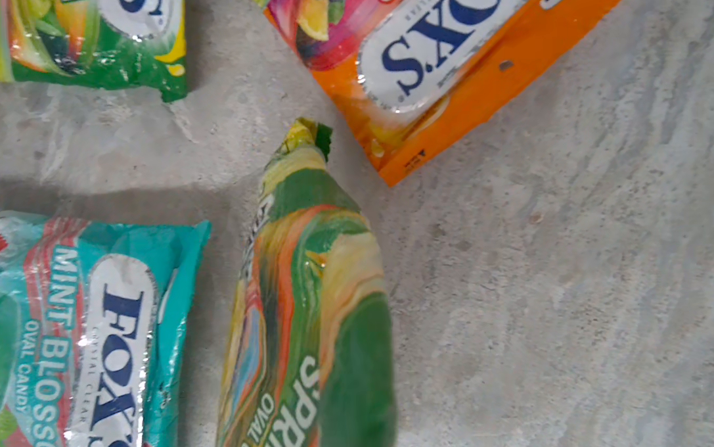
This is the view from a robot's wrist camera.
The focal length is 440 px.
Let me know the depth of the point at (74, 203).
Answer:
218 mm.
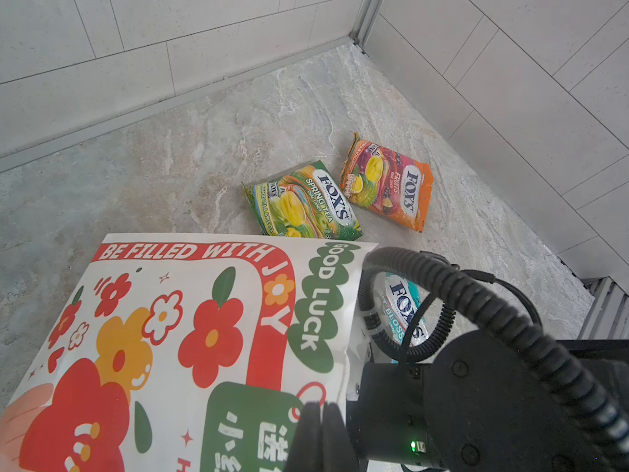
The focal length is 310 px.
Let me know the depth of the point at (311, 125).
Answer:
562 mm.
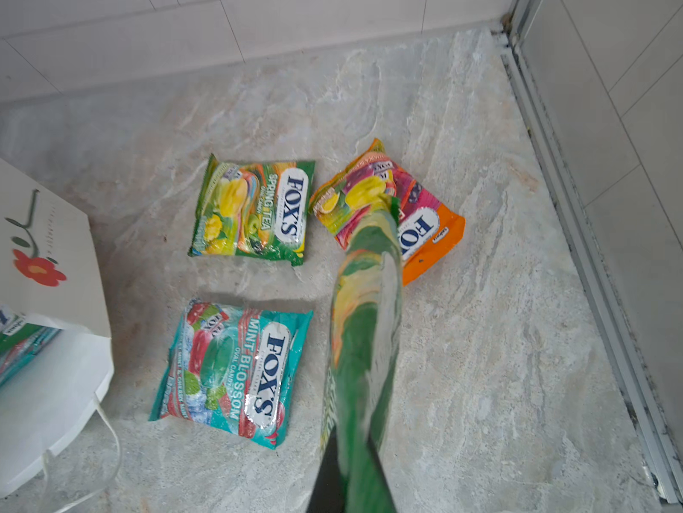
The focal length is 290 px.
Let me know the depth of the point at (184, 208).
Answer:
415 mm.
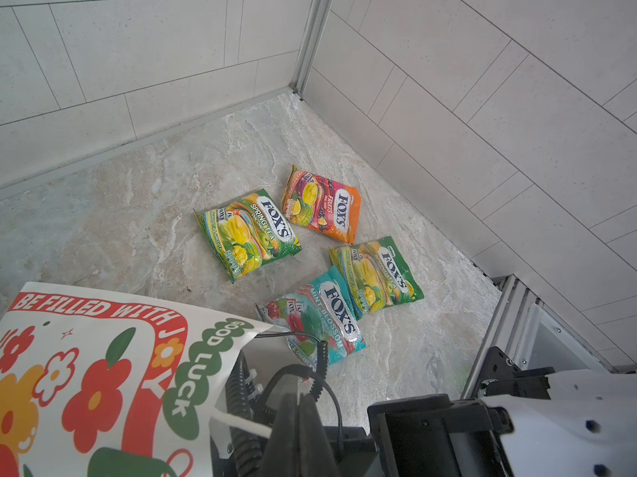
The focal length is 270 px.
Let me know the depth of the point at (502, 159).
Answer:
600 mm.
